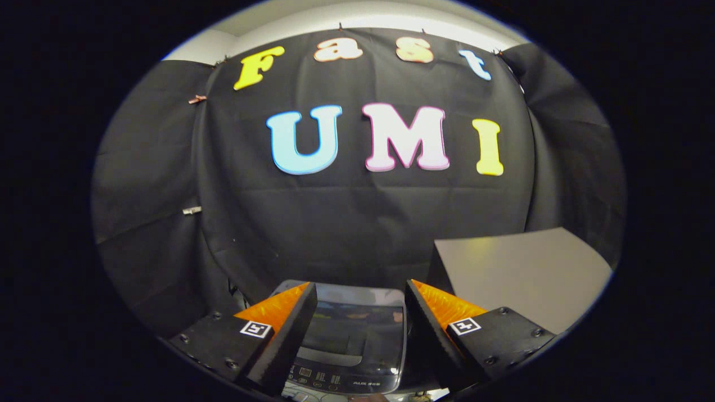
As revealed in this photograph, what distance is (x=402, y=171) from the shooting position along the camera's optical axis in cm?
70.2

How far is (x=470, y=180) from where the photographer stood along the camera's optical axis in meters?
0.69

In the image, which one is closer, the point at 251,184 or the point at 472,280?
the point at 472,280

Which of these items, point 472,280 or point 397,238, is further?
point 397,238

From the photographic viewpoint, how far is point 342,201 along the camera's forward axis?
2.408ft

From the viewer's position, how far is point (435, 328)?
68 mm

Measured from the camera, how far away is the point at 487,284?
185mm

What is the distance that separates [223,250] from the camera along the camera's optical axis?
30.81 inches

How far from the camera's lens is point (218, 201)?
76.0cm

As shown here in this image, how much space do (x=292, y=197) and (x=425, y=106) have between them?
0.71 m

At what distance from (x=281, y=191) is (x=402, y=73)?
814 mm

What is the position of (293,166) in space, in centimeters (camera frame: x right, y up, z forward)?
(-25.9, 16.4, 71.5)

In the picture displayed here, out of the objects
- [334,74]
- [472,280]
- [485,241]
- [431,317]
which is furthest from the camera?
[334,74]

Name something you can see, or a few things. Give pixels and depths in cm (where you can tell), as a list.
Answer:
- washing machine [348, 336]
- black cloth wall [345, 223]: 75.0 cm
- control panel [328, 381]

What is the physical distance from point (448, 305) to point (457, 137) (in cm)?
78.6

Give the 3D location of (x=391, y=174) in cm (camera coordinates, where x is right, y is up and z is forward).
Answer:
(13.3, 11.8, 70.6)

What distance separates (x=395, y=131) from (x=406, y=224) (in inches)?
17.18

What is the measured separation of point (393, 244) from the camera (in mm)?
758
